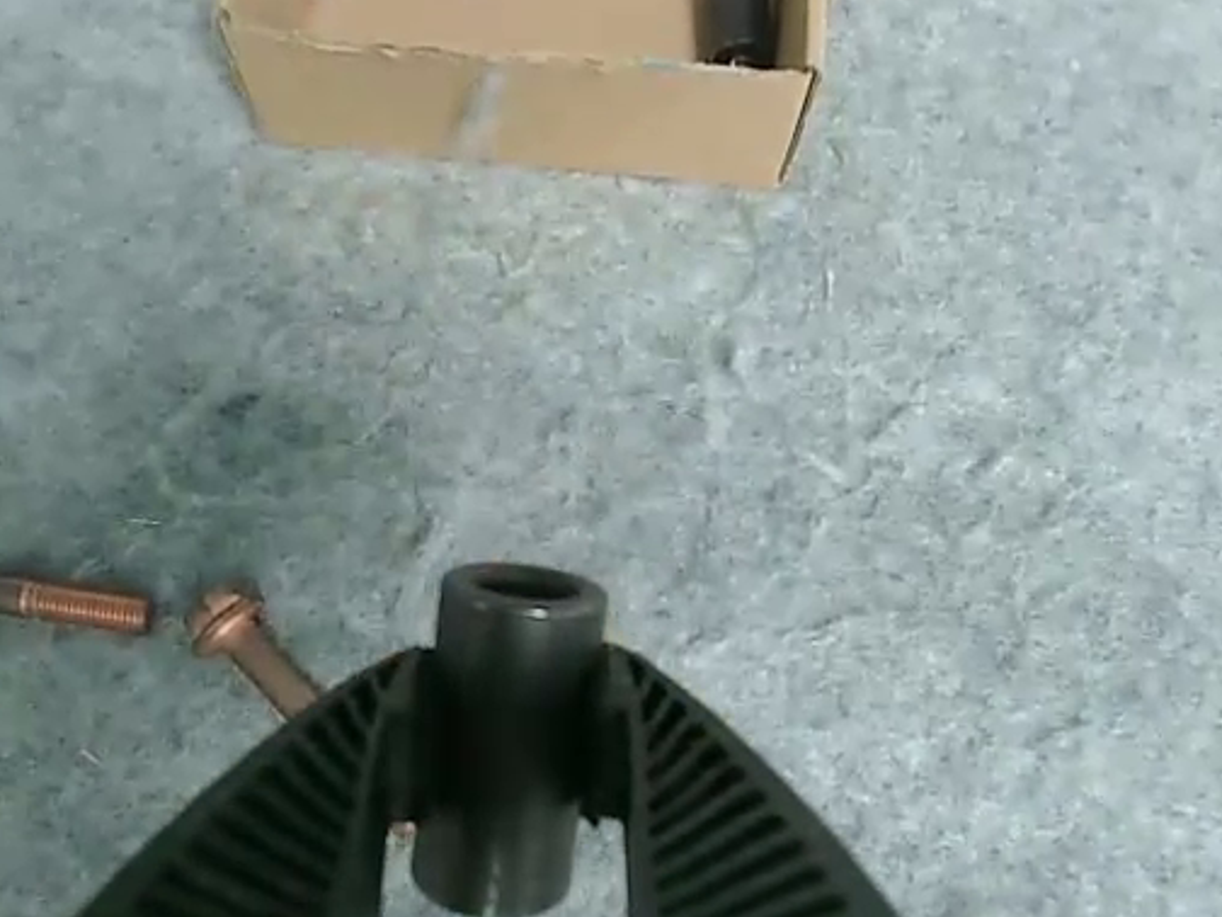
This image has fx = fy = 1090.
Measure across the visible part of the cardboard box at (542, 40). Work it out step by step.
True size ≈ 14.9 cm
Edge pixels: (224, 40), (823, 40)
Size in the image = 823 − 224 = 599 px
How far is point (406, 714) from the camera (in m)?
0.116
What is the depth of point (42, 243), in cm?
30.5
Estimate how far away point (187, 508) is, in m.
0.282
